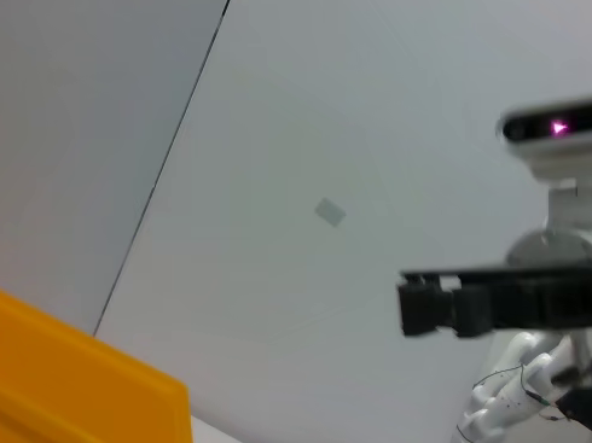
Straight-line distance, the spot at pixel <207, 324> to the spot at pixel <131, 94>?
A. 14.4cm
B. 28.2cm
B
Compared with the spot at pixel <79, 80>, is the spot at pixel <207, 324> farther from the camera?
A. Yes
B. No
A
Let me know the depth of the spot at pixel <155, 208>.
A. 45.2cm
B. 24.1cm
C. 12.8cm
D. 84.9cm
D
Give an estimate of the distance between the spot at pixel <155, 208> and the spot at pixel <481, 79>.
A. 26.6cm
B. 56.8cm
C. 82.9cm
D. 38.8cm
D
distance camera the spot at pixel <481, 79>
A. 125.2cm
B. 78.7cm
B
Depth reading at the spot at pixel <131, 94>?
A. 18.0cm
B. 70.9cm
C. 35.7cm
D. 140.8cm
B
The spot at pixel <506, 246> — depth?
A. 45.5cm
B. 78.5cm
B
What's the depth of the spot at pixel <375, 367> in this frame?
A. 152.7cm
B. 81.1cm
B
